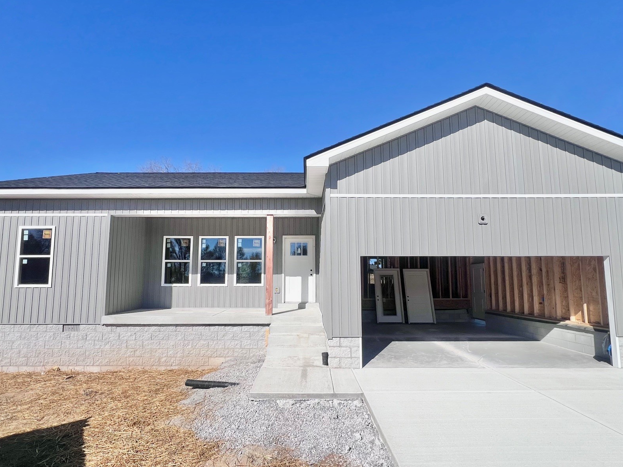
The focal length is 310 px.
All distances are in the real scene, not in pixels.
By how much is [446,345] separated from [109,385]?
6969 millimetres

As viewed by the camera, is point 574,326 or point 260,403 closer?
point 260,403

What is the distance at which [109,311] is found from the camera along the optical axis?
23.8 feet

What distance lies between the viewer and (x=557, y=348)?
6.75 m

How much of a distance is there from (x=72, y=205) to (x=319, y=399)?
723cm

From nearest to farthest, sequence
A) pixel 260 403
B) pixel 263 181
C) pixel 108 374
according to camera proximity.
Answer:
1. pixel 260 403
2. pixel 108 374
3. pixel 263 181

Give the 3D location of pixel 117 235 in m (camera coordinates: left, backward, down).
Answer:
(4.82, -7.72, 0.06)

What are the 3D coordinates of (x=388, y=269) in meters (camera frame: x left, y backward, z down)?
(-2.64, -10.81, 1.26)

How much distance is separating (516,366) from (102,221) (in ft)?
30.0

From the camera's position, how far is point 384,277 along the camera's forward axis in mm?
10732

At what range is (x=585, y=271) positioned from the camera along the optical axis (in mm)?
6529

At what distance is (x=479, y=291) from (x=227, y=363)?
8.14 m

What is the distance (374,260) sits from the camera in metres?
10.9

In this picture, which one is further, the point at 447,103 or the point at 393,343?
the point at 393,343

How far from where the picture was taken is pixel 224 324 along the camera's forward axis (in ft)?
22.4

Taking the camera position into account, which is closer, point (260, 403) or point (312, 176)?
point (260, 403)

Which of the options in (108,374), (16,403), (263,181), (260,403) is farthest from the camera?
(263,181)

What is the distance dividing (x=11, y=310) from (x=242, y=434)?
6.99 meters

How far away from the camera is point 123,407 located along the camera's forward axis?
4595 mm

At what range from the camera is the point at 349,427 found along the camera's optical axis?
344 centimetres

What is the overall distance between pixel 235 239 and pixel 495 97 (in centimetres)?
691

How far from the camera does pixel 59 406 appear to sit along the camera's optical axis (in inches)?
189

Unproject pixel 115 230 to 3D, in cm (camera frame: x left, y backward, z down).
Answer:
(481, -764, -5)
